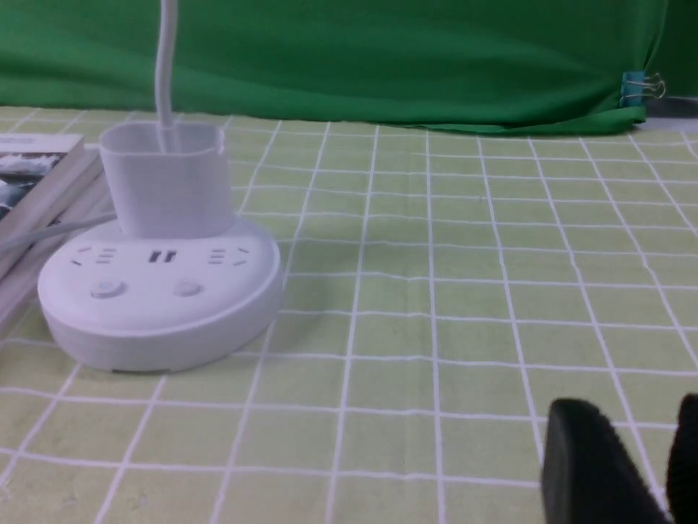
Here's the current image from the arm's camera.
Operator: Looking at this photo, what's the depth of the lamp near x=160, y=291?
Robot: 36.1 centimeters from the camera.
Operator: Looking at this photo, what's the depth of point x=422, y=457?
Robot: 30.6 centimeters from the camera.
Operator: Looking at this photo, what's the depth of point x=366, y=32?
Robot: 64.4 centimeters from the camera.
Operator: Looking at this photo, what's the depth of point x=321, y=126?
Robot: 63.3 centimeters from the camera.
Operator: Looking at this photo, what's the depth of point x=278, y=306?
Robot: 39.7 centimeters from the camera.
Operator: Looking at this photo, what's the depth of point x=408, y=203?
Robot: 51.1 centimeters from the camera.
